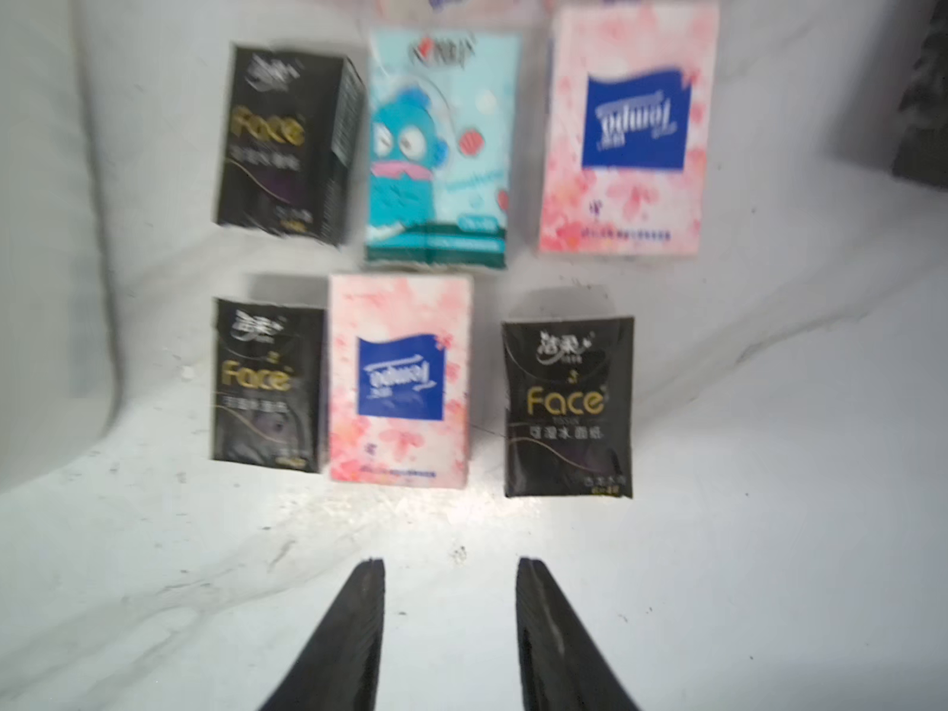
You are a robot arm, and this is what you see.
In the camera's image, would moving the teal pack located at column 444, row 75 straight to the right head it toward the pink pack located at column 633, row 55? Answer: yes
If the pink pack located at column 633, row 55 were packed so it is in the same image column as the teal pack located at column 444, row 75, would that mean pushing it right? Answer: no
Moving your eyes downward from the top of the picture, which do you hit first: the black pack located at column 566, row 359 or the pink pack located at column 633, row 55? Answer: the pink pack
